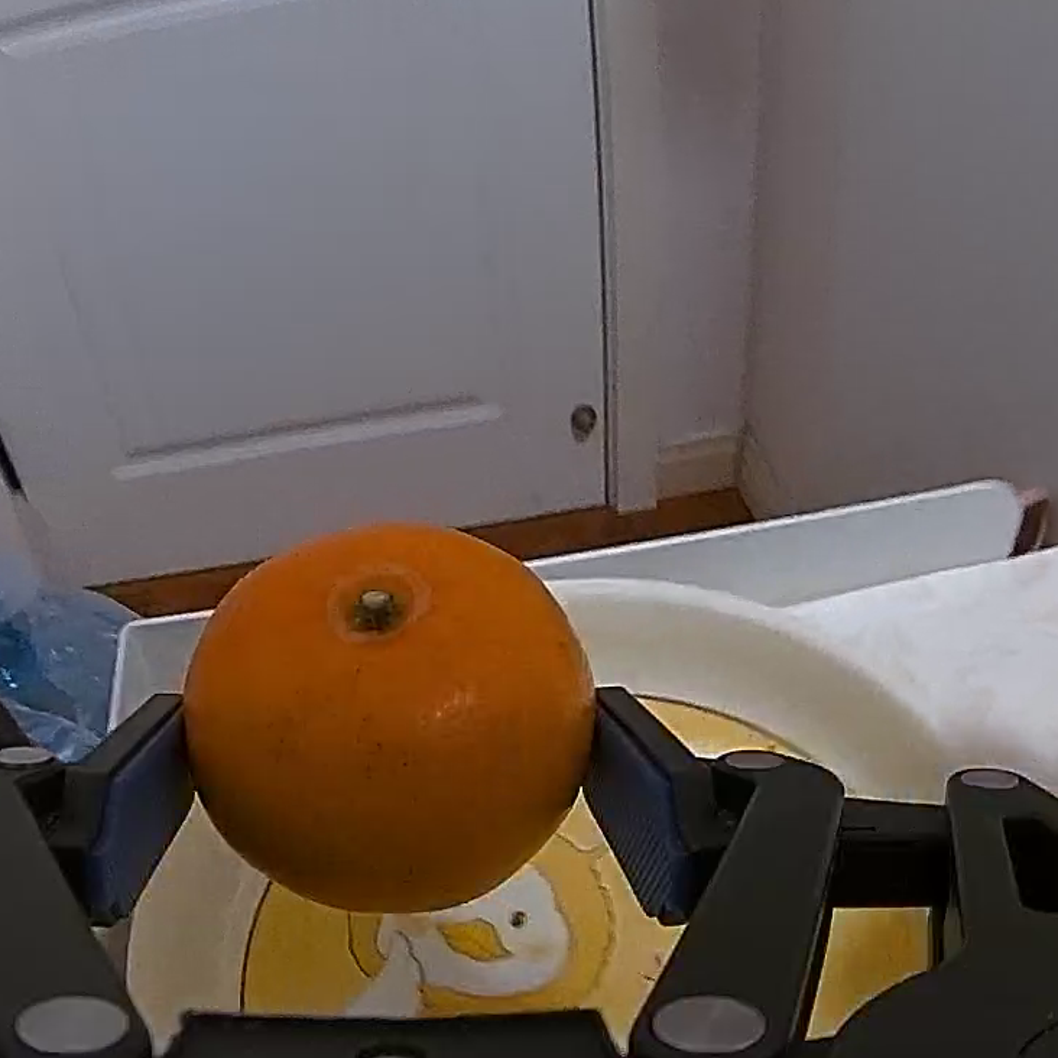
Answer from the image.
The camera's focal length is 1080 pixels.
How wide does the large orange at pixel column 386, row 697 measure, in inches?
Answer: 2.0
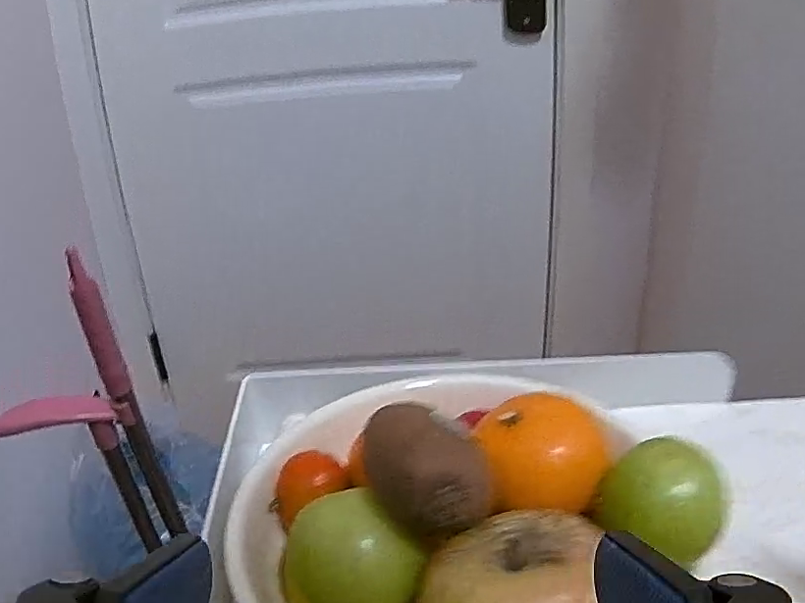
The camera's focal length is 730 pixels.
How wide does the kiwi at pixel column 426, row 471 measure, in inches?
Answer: 1.5
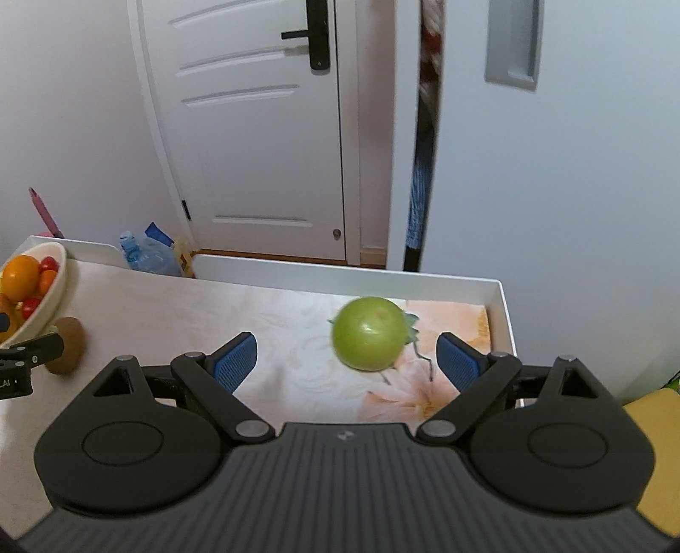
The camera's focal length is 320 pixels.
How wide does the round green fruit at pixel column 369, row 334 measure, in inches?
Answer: 2.1
